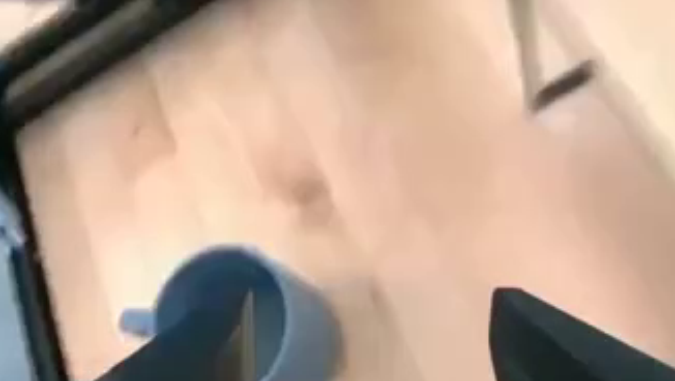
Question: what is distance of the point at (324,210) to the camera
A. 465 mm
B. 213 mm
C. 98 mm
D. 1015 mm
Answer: A

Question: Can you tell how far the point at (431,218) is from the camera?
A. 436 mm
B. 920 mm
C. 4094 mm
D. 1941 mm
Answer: A

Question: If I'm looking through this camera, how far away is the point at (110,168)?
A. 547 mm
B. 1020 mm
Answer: A

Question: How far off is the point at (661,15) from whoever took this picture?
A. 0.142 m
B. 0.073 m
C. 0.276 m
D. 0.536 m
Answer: C

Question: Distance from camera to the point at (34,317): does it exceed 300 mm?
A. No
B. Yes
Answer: B

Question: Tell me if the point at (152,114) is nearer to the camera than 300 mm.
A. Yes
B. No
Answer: B

